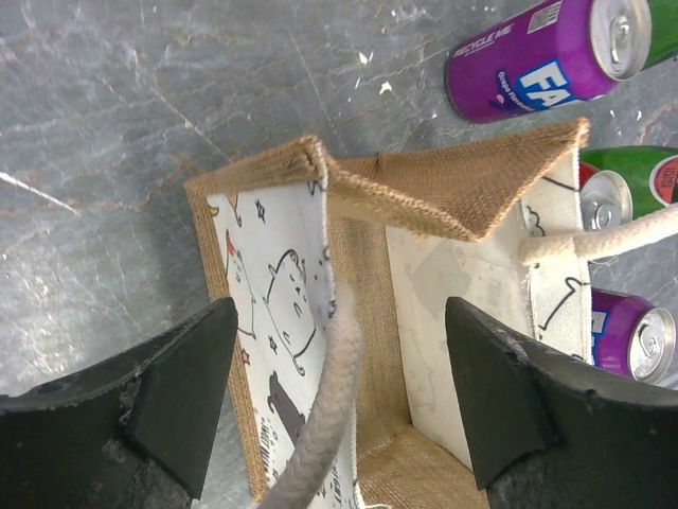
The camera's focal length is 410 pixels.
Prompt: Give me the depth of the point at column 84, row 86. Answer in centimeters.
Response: 21.3 centimeters

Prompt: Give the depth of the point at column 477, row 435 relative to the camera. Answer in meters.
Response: 0.114 meters

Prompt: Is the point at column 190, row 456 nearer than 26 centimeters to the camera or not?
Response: yes

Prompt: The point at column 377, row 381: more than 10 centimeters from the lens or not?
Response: yes

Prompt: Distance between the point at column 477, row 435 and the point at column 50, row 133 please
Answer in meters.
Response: 0.237 meters

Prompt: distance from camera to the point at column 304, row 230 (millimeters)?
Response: 125 millimeters

